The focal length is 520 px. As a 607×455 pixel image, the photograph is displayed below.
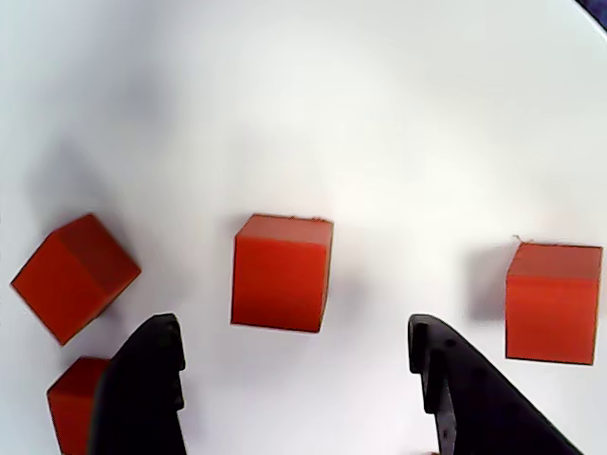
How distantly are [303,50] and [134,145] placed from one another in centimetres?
5.2

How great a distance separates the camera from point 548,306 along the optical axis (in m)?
0.107

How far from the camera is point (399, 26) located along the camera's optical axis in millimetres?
119

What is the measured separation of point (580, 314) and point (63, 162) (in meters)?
0.143

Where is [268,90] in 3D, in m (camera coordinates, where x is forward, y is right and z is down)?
(0.125, -0.018, -0.033)

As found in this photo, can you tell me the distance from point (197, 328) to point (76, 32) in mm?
94

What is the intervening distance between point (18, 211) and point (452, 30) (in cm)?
13.9

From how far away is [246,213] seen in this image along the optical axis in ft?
0.428

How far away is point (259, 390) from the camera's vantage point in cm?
14.0

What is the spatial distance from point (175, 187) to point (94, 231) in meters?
0.027

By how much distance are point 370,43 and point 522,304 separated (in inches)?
2.82

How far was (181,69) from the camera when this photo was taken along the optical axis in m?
0.125

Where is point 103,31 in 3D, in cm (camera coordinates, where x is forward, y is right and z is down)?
(12.4, -6.8, -5.5)

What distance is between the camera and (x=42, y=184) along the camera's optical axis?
0.133 metres

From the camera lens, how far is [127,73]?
126 mm

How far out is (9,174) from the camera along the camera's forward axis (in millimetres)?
133

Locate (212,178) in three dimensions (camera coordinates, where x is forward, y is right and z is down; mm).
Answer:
(129, -33, -12)

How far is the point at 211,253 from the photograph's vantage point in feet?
0.436
